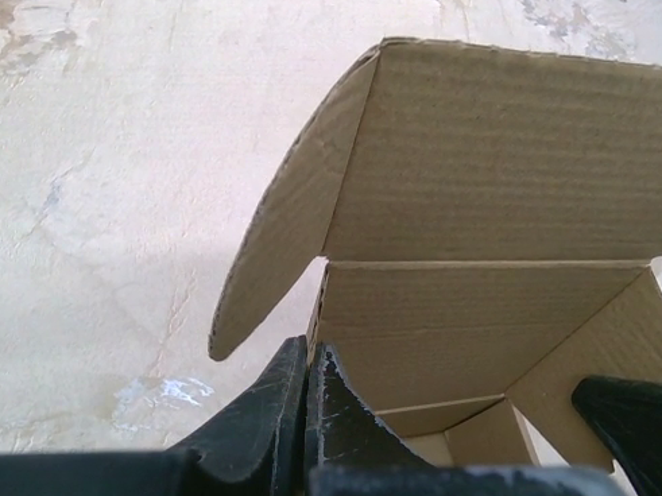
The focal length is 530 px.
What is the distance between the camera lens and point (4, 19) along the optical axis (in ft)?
1.147

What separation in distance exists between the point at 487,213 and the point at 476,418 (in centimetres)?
15.9

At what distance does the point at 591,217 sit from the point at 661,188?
1.8 cm

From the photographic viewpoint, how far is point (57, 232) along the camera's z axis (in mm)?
283

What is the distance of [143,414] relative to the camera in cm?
24.7

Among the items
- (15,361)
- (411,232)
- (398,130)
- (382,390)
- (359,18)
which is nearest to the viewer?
(398,130)

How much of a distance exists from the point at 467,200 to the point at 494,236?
0.059 ft

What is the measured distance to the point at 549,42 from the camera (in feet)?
1.626

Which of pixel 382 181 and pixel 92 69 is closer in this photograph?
pixel 382 181

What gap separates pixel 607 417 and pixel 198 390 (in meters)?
0.181

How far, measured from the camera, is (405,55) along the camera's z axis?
0.090 m

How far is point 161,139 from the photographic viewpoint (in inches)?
13.01

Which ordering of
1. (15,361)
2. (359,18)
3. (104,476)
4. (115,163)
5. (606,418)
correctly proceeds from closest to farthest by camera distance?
1. (104,476)
2. (606,418)
3. (15,361)
4. (115,163)
5. (359,18)

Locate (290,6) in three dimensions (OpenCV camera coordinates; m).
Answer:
(-0.032, -0.194, 0.429)

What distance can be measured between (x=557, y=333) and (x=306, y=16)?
339 mm

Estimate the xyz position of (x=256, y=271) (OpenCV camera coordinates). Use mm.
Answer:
(-16, 5, 115)

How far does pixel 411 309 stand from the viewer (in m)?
0.154

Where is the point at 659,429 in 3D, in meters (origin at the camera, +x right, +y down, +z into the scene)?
(0.098, 0.054, 0.151)

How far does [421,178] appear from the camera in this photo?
113 millimetres

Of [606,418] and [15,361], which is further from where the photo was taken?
[15,361]

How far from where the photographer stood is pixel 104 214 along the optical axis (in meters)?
0.295

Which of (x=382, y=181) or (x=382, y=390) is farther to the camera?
(x=382, y=390)

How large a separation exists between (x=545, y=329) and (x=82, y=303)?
0.218m
